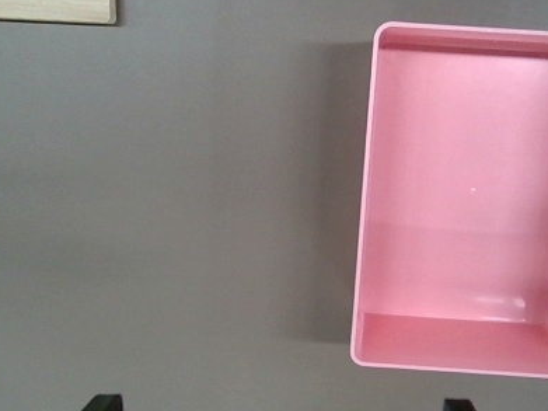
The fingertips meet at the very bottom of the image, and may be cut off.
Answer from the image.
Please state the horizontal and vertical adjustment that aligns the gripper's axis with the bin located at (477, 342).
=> 17.6 centimetres to the right and 12.5 centimetres down
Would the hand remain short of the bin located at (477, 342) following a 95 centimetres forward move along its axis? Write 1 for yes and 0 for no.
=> 0
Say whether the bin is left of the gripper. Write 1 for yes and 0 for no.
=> 0
